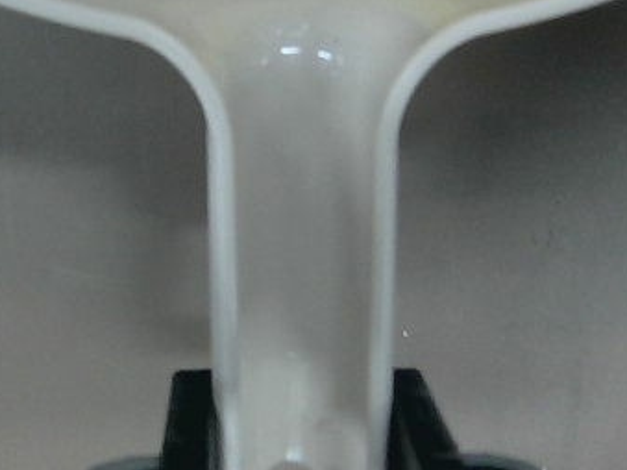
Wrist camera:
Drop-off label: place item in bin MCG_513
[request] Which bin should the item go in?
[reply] The item should go in bin MCG_513.
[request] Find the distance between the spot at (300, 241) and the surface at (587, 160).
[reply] 9.0 cm
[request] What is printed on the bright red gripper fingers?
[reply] The fingers are black, not red.
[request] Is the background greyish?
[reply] Yes, it's greyish.
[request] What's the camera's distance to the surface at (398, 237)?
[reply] 22.2 cm
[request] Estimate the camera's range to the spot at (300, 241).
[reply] 16.1 cm
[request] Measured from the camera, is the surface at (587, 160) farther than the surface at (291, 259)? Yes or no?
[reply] yes
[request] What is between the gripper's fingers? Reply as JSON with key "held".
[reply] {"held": "smooth whitish object with raised edges"}
